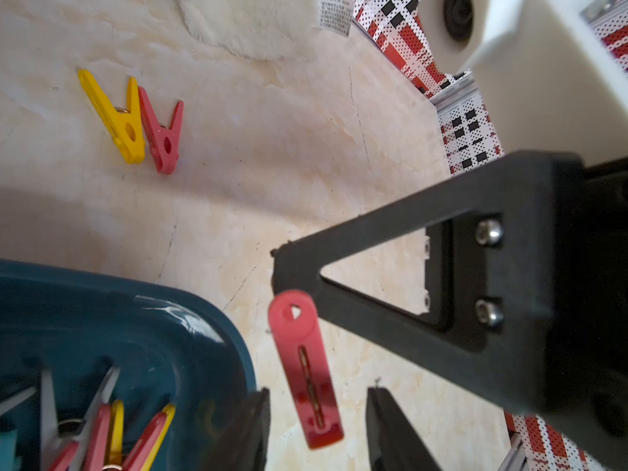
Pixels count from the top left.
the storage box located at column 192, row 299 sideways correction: left by 0.06 m
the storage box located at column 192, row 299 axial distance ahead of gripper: 0.04 m
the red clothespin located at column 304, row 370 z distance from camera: 0.08 m
